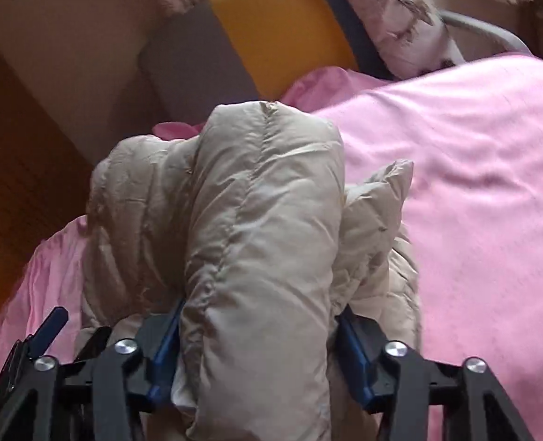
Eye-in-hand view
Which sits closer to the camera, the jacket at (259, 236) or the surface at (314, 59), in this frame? The jacket at (259, 236).
